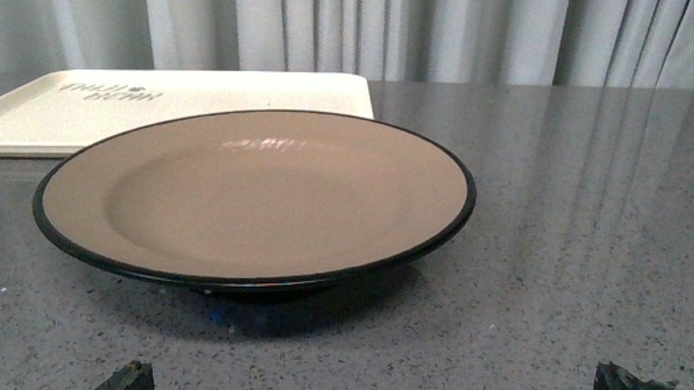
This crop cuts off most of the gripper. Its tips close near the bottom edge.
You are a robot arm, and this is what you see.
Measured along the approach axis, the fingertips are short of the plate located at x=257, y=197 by 22.3 centimetres.
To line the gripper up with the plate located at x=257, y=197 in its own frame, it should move 4.5 centimetres to the left and 6.2 centimetres down.
